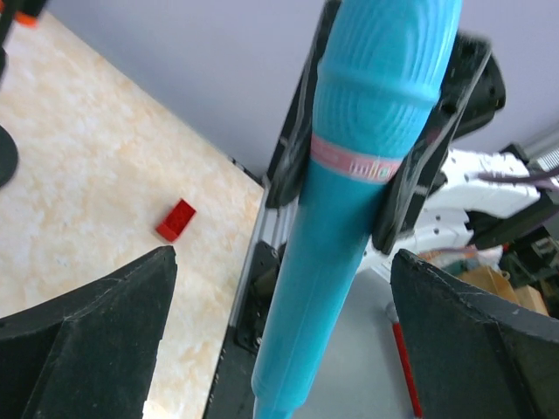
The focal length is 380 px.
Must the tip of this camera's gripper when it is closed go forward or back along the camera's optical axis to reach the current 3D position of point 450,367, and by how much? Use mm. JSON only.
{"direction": "back", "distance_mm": 54}

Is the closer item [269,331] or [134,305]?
[134,305]

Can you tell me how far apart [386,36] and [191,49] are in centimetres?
63.8

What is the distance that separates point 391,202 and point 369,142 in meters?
0.023

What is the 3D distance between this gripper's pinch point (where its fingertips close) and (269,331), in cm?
5.3

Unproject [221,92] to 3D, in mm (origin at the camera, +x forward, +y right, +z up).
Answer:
(726, -112, 224)

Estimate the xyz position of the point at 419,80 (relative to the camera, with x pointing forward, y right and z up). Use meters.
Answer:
(0.122, 0.045, 0.042)

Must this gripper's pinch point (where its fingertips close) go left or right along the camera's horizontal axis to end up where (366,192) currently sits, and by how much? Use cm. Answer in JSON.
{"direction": "right", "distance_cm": 3.2}

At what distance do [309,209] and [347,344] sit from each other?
0.611 m

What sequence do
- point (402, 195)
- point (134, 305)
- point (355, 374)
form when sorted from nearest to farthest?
point (134, 305) → point (402, 195) → point (355, 374)

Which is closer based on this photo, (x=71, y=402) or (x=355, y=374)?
(x=71, y=402)

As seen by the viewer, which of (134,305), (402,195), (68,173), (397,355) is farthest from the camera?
(397,355)

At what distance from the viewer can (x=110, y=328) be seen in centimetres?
9.5

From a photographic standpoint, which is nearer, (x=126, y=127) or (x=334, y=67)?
(x=334, y=67)

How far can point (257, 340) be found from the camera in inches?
21.21

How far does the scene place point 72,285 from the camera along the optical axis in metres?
0.415

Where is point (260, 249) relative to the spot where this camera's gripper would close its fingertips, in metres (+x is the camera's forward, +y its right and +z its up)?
(0.505, -0.033, -0.049)

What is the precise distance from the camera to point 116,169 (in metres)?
0.537

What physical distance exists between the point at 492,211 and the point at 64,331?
1.548ft

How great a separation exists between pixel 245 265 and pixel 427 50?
532mm

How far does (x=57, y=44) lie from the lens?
0.576m

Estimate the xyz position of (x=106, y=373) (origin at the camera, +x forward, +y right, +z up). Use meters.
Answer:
(0.093, -0.043, -0.041)

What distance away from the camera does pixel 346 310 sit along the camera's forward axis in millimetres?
749

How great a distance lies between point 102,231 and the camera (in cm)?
47.4

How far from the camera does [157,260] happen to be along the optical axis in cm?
13.1

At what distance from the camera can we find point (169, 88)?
728mm

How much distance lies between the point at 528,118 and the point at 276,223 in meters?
0.509
